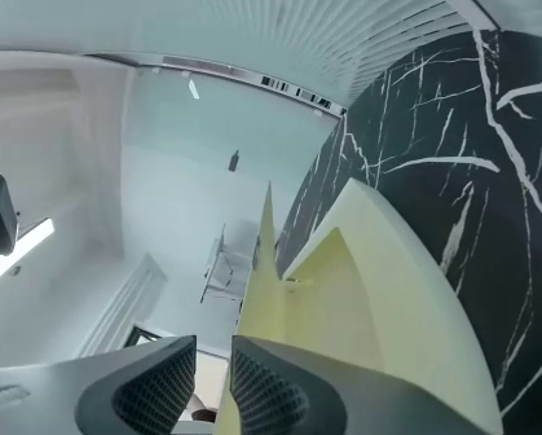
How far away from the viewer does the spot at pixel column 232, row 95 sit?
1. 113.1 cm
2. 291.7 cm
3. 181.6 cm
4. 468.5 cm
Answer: 3
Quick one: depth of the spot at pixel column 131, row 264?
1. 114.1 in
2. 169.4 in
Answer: 1
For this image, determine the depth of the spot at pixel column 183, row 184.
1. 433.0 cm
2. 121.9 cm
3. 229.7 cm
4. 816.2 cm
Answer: 3
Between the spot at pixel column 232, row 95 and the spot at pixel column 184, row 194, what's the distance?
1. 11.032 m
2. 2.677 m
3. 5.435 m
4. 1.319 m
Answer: 4
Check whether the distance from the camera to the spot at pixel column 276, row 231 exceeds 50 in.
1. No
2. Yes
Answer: 2
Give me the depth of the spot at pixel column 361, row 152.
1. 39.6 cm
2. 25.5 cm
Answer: 1
